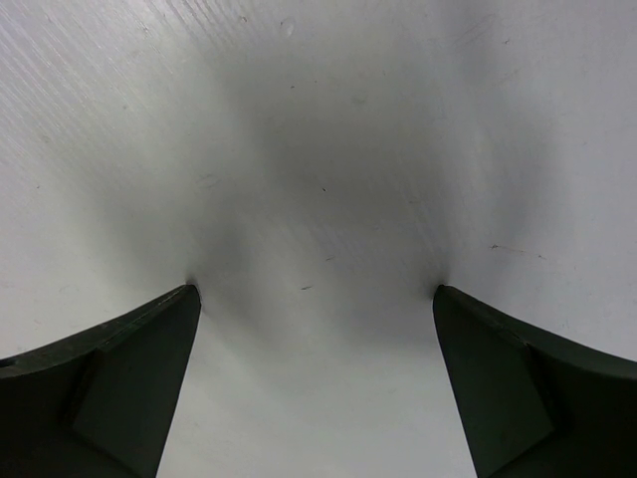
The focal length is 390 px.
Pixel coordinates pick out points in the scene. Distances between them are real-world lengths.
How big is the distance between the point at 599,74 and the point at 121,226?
0.147 meters

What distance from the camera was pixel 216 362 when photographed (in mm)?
176

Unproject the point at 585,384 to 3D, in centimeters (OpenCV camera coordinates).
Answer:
(4.4, 2.4, 6.3)

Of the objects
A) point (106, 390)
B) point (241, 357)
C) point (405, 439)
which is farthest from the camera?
point (405, 439)

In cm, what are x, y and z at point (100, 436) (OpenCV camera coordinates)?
(-4.6, 4.2, 8.2)

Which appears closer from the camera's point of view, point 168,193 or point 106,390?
point 106,390

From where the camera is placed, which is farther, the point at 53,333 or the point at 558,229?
the point at 53,333

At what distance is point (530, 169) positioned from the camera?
0.116 metres

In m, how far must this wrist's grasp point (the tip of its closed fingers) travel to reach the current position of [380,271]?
0.026

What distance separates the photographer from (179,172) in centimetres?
11.9

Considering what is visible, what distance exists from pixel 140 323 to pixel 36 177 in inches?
2.38

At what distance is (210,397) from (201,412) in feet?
0.053

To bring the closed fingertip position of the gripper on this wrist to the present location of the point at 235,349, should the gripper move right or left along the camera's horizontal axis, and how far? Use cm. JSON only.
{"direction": "left", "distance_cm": 3.5}

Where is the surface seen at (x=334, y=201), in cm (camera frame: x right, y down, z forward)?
(0.6, -1.1, 12.4)

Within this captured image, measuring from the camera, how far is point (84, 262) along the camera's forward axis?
0.462 feet

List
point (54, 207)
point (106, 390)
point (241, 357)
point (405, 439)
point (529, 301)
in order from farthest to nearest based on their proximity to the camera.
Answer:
1. point (405, 439)
2. point (241, 357)
3. point (529, 301)
4. point (54, 207)
5. point (106, 390)

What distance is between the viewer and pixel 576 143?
0.111 m

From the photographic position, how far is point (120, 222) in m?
0.130

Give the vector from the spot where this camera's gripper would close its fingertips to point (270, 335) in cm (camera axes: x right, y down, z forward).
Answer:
(-1.9, 2.0, 1.5)

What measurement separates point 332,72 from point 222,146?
0.124 feet

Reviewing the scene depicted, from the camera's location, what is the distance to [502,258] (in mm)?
137

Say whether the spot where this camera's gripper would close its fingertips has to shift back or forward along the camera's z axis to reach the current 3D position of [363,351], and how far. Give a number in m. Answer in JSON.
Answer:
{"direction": "forward", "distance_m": 0.021}

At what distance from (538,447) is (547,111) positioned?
3.29 inches

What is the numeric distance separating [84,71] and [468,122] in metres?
0.104

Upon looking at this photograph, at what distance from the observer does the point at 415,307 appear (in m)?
0.153

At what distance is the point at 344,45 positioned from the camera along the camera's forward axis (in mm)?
97
